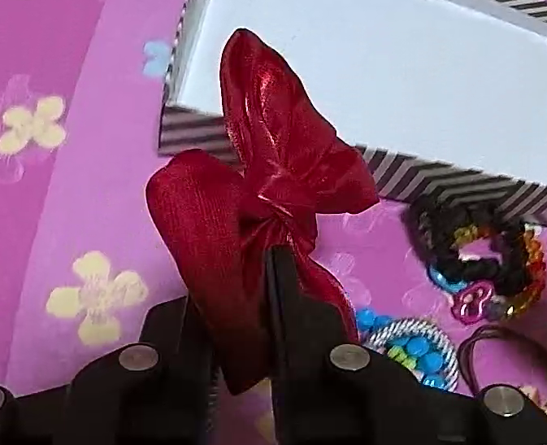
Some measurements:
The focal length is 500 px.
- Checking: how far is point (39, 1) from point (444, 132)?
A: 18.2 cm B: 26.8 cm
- B: 26.8 cm
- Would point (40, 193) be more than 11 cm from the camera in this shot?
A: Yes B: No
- A: Yes
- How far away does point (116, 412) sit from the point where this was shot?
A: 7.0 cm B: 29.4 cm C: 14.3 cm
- A: 7.0 cm
